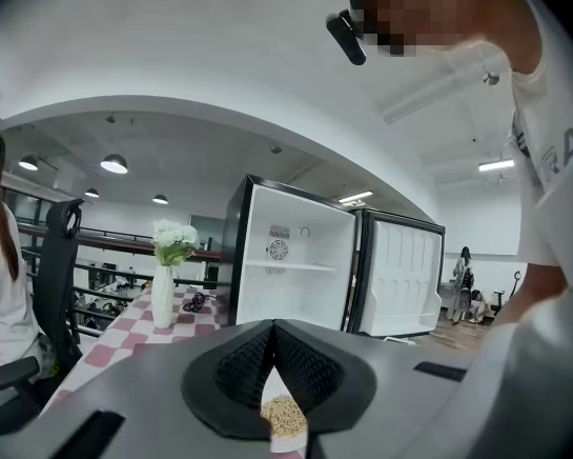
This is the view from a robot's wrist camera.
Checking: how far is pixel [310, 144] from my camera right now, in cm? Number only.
157.7
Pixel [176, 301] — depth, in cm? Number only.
59.3
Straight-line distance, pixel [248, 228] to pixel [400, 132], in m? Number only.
3.687
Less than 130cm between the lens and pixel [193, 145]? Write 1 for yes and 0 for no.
0
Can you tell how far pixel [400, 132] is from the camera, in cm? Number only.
253.2
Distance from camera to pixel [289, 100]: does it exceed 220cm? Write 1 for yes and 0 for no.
0
